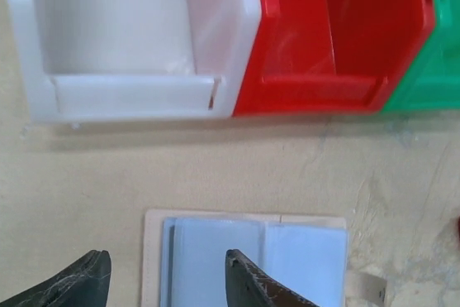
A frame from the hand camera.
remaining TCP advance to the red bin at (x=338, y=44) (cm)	20
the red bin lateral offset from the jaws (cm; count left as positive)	-13
